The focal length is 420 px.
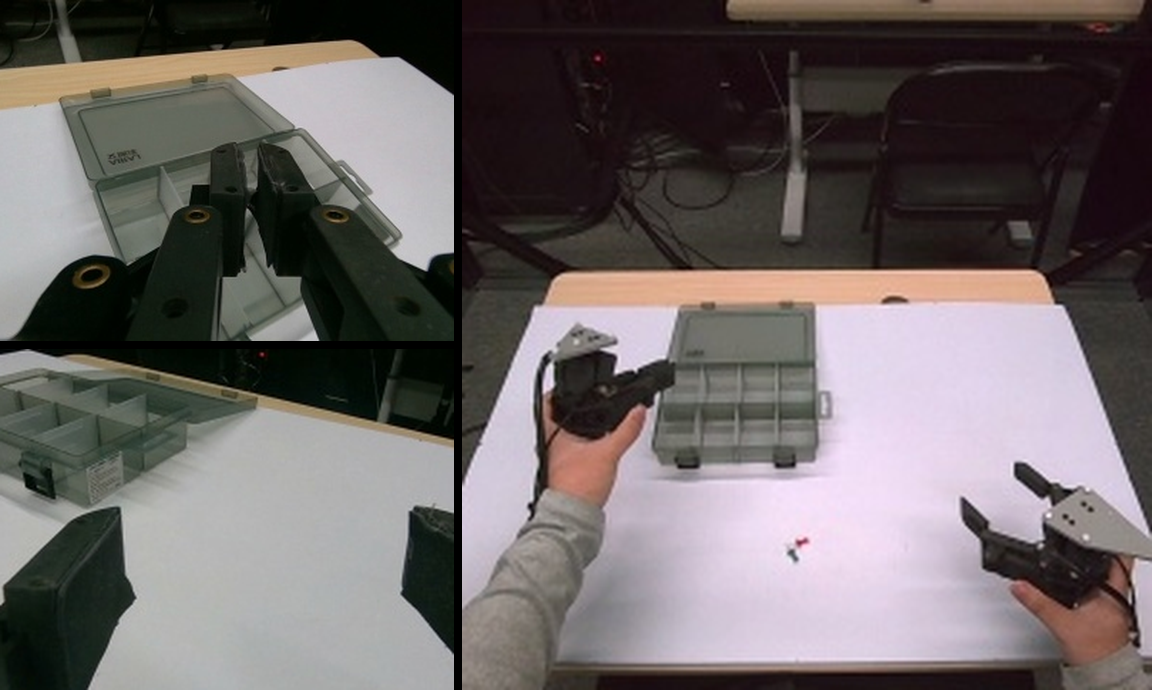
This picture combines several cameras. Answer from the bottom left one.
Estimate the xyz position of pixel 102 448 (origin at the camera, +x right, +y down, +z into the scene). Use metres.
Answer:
(-0.085, -0.049, 0.286)

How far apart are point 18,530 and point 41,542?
2.2 centimetres

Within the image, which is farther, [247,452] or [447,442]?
[447,442]

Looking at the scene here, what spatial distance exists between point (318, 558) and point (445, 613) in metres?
0.176

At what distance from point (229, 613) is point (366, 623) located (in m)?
0.071

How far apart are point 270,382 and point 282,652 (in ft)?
6.490

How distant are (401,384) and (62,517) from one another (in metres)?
1.591

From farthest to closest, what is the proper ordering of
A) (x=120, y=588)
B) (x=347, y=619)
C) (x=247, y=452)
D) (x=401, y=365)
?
(x=401, y=365), (x=247, y=452), (x=347, y=619), (x=120, y=588)

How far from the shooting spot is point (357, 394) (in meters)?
1.853

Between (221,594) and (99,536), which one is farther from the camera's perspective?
(221,594)

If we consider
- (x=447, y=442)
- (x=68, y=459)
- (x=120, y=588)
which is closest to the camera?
(x=120, y=588)

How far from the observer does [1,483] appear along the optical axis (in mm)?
320

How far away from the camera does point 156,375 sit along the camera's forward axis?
56.7 cm

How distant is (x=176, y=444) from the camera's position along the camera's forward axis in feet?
1.185

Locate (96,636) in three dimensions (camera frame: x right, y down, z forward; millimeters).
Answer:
(-24, 22, 79)

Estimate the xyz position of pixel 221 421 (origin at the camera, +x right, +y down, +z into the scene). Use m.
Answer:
(-0.005, -0.104, 0.439)

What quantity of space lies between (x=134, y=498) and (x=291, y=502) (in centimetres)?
11.7

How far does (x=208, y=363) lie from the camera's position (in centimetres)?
199.2

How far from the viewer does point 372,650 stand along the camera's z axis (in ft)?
0.674

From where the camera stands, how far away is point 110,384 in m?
0.403

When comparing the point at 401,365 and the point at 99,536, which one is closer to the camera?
the point at 99,536

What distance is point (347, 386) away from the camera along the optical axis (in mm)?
1856

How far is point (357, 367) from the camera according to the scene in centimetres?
179.5
